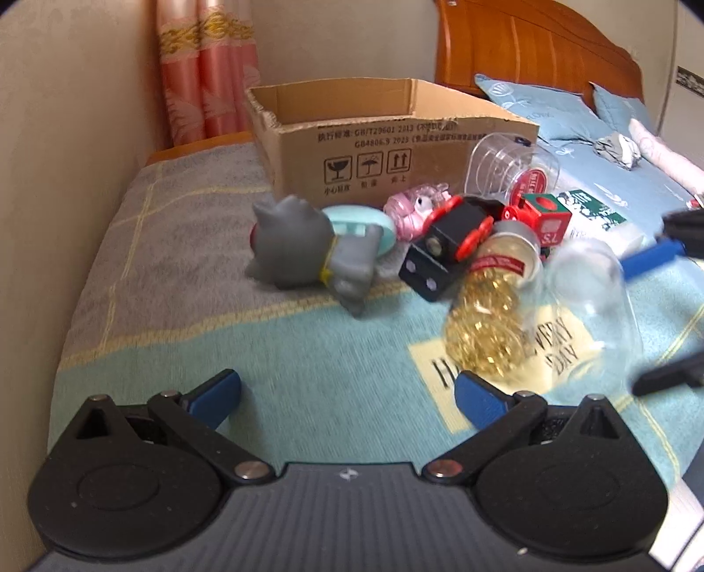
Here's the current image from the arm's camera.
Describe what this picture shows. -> A black gripper with blue pads faces a bed where a grey toy figure, small toys, a bottle with gold flakes and clear containers lie in front of an open cardboard box.
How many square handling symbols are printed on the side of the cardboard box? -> Three symbols
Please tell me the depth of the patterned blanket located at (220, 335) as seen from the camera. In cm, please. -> 17.0 cm
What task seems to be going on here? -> The gripper seems to be getting ready to pick up the small items, perhaps to put them in the box.
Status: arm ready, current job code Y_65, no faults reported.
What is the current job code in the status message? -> Y_65
